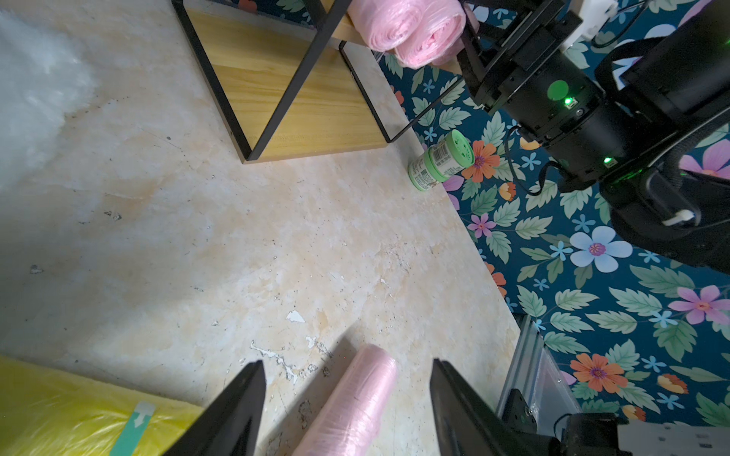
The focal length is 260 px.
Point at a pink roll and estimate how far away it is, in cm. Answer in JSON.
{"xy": [355, 402], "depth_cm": 23.2}
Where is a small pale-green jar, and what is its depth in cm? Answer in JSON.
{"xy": [441, 160], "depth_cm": 46.2}
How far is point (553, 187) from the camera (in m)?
0.534
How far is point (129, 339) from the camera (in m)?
0.188
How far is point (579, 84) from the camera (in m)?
0.200
